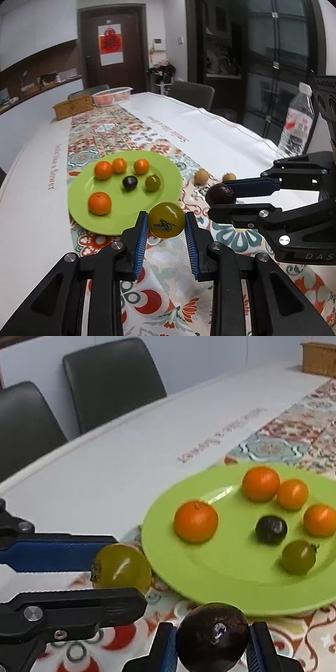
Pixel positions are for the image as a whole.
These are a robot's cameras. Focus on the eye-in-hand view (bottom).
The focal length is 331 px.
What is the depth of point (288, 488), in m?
0.326
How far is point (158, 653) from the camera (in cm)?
9.7
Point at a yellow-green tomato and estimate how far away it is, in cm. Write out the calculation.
Pixel: (122, 568)
Endpoints: (92, 563), (151, 571)
Apparent span = √((151 - 92)² + (571 - 563)²) = 60 px
Actual span ≈ 2.6 cm
Depth = focal length × actual span / apparent span = 331 × 2.6 / 60 = 14.3 cm
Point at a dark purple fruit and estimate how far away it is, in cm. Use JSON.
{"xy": [214, 640], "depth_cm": 10.7}
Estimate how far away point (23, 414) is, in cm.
75.2
